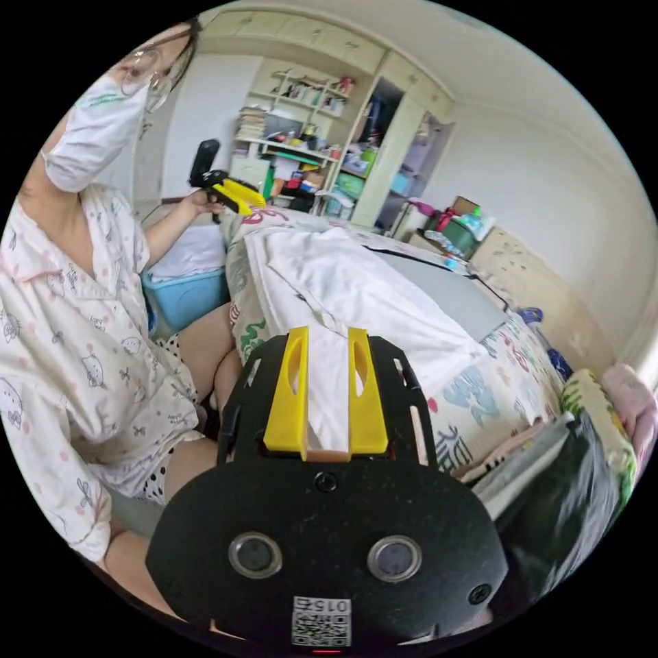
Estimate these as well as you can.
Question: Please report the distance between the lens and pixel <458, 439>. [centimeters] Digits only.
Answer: 26.8

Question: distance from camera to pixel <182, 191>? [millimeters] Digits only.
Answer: 1996

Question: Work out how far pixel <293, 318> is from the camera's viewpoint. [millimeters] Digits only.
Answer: 322

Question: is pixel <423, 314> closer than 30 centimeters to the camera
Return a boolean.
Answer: false

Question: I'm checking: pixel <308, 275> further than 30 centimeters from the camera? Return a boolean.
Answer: true

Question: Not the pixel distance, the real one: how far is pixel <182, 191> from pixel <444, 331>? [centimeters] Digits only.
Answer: 373.1

